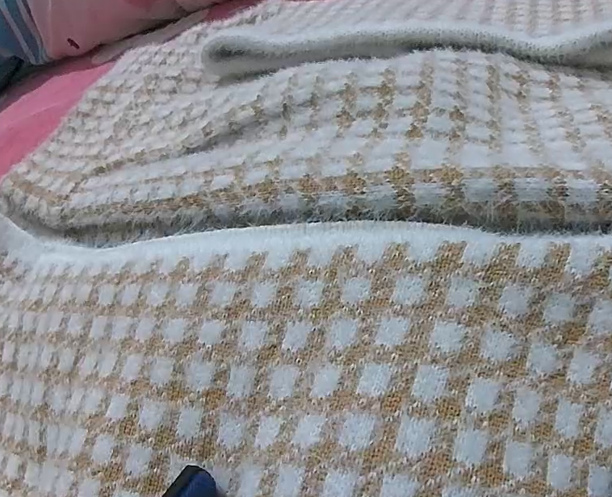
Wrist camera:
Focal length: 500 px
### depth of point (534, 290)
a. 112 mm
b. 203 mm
a. 112 mm

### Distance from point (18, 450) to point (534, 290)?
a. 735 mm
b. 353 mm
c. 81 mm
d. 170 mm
d. 170 mm

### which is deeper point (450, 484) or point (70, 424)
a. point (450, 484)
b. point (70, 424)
b. point (70, 424)

